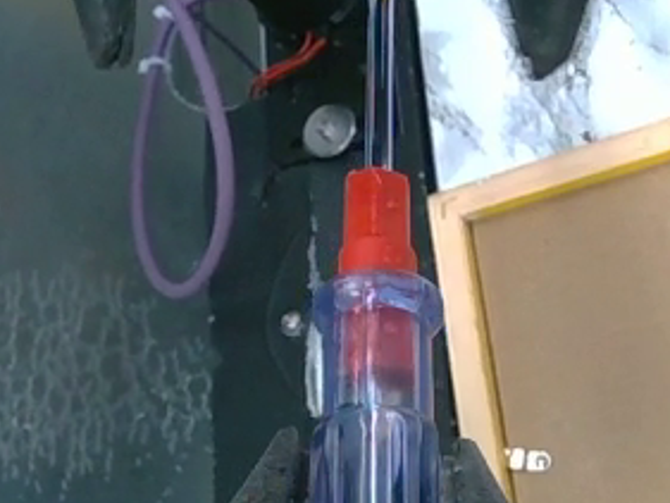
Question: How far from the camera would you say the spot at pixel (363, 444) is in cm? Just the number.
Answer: 12.5

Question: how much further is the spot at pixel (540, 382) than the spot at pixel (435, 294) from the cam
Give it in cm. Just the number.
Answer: 23.1

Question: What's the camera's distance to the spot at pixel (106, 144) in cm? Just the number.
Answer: 57.0

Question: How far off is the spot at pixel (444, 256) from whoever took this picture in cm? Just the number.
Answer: 41.1

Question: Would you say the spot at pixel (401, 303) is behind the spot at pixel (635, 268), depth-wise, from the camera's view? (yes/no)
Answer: No.

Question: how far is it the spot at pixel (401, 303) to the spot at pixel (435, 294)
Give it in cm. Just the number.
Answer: 0.9

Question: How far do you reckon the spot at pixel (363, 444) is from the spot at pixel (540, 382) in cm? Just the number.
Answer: 26.6

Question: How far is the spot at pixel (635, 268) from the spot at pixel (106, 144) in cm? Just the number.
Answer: 32.9

